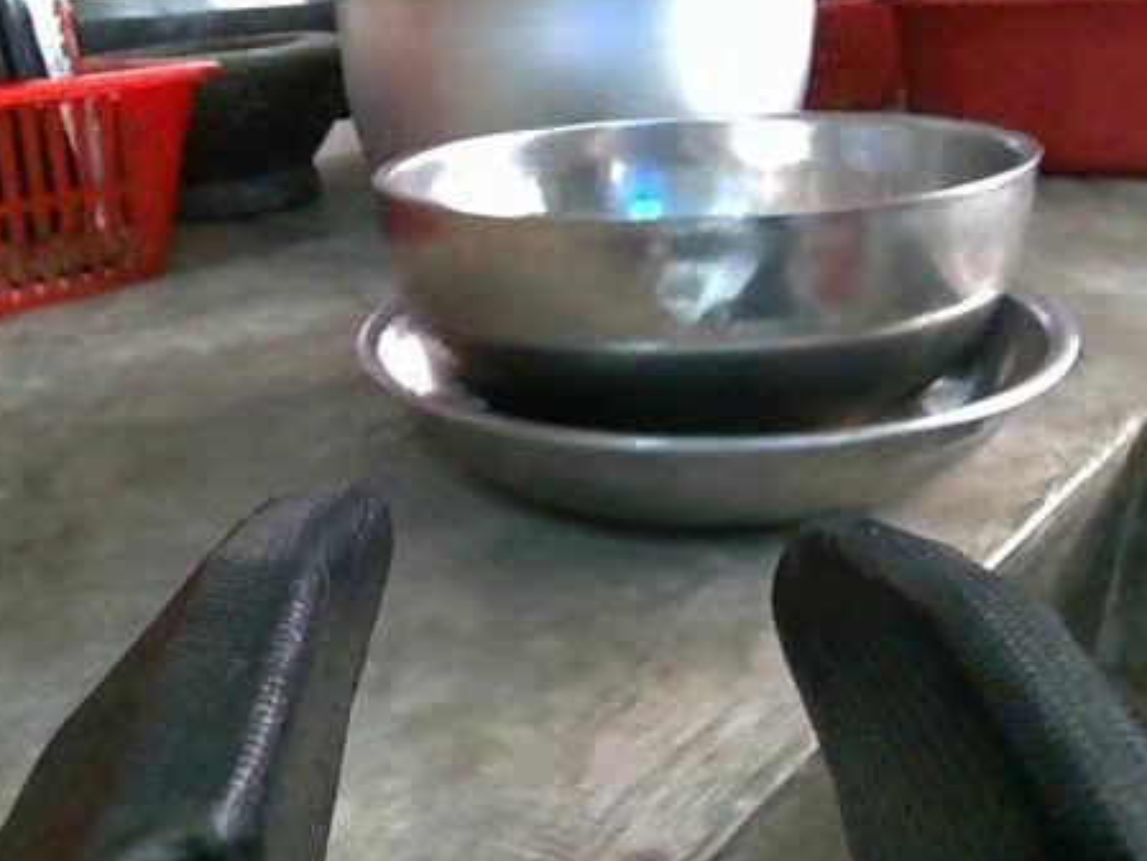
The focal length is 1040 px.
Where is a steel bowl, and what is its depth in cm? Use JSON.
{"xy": [662, 274], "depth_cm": 17.9}
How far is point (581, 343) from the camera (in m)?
0.193
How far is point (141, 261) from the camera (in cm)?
43.1
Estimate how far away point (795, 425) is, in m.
0.209
